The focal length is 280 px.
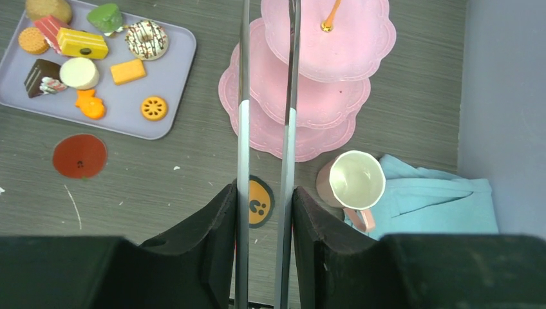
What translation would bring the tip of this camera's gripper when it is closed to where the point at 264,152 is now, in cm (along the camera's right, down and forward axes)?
(-0.5, -2.8, 35.0)

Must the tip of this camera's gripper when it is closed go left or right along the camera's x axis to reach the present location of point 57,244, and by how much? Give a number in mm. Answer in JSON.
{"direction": "left", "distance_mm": 23}

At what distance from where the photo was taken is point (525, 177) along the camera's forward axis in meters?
0.427

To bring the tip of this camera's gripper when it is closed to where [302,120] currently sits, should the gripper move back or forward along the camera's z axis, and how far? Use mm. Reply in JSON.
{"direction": "forward", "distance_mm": 249}

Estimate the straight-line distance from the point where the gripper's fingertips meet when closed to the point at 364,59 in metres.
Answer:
0.233

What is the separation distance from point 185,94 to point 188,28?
13.4cm

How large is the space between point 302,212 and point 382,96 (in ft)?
1.640

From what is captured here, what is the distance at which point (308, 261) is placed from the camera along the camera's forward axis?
92 mm

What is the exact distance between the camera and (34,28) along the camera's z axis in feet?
1.587

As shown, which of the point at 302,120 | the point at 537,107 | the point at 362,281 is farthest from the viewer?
the point at 537,107

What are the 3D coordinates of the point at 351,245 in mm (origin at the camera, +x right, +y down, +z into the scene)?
(21, 22, 70)

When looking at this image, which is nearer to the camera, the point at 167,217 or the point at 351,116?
the point at 167,217

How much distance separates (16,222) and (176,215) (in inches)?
9.84

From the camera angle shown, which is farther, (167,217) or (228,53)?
(228,53)

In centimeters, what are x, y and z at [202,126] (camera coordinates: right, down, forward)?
(-12.0, -5.6, 49.8)

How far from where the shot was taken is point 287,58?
301 millimetres

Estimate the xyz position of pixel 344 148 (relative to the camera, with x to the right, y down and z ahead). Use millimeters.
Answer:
(137, -18, 513)

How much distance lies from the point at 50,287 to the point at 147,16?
607mm

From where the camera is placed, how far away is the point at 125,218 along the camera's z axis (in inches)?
18.03

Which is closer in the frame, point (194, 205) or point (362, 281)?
point (362, 281)

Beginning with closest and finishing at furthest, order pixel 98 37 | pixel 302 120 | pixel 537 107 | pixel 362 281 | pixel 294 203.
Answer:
pixel 362 281, pixel 294 203, pixel 302 120, pixel 537 107, pixel 98 37

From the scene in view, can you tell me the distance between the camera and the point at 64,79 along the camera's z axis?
45.7 centimetres

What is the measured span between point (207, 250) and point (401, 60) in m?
0.603

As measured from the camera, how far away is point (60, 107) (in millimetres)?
477

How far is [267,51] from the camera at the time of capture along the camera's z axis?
409 millimetres

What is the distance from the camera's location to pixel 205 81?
0.513 metres

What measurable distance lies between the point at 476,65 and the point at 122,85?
68.6 centimetres
